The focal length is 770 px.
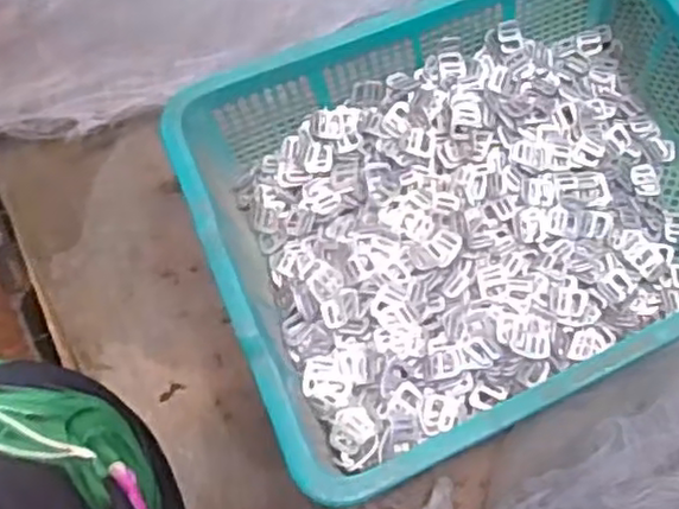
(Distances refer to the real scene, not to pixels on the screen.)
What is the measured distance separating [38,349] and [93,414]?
0.431 meters

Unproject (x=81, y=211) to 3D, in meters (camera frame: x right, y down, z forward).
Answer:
(-0.240, -0.043, 0.801)

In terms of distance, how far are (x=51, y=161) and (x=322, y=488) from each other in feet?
1.531

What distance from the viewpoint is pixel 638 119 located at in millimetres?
745

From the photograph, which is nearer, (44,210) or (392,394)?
(392,394)

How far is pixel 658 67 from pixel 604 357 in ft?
1.090

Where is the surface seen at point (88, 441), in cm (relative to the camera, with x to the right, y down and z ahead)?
(-10.0, 7.6, 34.9)

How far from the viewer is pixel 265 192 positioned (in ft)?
2.492

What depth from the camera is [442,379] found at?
1.995 feet

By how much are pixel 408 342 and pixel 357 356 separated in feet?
0.142

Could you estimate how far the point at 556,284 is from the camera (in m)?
0.660

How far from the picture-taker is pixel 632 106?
752 mm

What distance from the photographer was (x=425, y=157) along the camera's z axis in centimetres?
71.0

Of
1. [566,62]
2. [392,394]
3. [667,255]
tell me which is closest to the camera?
[392,394]

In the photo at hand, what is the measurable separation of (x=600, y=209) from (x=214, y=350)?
14.75 inches

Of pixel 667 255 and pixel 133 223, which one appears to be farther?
pixel 133 223

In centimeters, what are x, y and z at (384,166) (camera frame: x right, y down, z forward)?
(4.3, -8.2, 72.1)

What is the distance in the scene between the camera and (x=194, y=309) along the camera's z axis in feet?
2.464

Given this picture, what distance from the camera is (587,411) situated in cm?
62.2

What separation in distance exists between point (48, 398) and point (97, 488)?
4.2 centimetres

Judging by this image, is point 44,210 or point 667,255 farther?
point 44,210

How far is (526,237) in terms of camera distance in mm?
677

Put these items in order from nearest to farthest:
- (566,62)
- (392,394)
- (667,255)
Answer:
1. (392,394)
2. (667,255)
3. (566,62)
